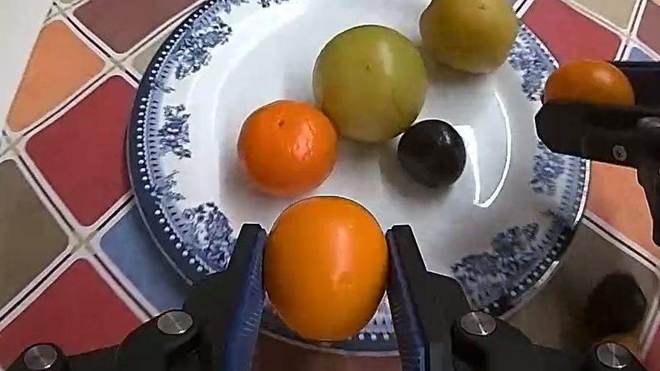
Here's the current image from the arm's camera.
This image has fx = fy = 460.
Query: If the smaller orange at pixel [586, 82] and the mandarin at pixel [287, 146] were packed in a box in reverse order from how the photo shows them, which side would the smaller orange at pixel [586, 82] be on, right or left?
Result: Left
Query: If this camera image were flipped horizontally once, which side of the smaller orange at pixel [586, 82] would the mandarin at pixel [287, 146] be on: right or left?
Result: Right
